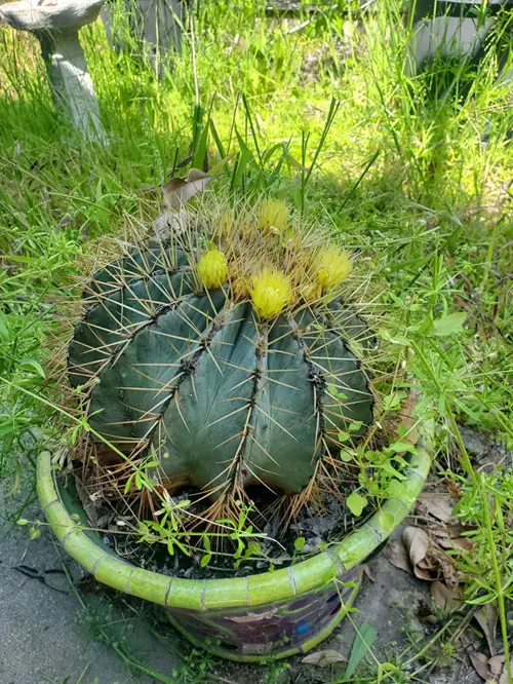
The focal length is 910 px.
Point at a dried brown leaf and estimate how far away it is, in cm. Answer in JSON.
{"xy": [428, 557], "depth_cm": 107.1}
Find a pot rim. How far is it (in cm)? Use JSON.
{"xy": [246, 584], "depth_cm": 82.2}
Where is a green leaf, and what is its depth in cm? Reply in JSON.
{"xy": [360, 647], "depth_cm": 97.9}
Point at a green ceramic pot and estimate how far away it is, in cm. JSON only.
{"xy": [240, 600], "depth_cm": 81.9}
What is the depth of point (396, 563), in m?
1.085
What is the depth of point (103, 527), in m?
0.926
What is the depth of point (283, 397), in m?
0.840
